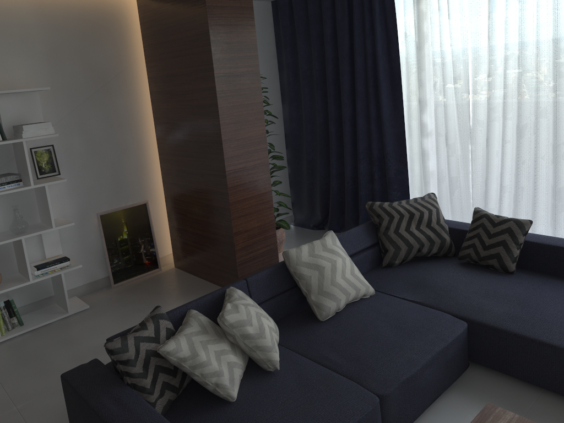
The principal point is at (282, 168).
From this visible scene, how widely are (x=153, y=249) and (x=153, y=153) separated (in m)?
0.93

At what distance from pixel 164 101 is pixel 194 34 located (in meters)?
0.77

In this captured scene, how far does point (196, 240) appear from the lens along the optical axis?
4.36 metres

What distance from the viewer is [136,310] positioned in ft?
12.8

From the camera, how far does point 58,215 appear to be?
410cm

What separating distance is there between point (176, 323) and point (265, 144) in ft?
6.30

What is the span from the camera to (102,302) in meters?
4.13

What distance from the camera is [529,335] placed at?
2511mm

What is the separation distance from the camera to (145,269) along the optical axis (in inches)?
182

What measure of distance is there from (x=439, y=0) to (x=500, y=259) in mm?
2142

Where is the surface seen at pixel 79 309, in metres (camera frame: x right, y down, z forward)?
(-1.65, 1.15, 3.97)

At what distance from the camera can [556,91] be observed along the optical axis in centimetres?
350

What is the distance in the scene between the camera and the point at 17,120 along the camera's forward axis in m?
3.81

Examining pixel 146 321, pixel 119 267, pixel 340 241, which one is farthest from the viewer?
pixel 119 267

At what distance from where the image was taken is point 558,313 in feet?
8.69

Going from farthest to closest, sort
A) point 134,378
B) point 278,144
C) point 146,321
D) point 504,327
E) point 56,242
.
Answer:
1. point 278,144
2. point 56,242
3. point 504,327
4. point 146,321
5. point 134,378

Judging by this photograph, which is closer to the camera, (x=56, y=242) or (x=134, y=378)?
(x=134, y=378)

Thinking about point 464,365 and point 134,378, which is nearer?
point 134,378

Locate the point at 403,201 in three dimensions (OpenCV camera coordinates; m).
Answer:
(0.92, 0.25, 3.67)

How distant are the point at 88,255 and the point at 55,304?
18.5 inches

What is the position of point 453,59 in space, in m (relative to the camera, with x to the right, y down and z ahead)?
(1.42, -0.90, 4.04)

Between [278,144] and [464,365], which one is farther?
[278,144]

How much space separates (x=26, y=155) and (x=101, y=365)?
200 centimetres
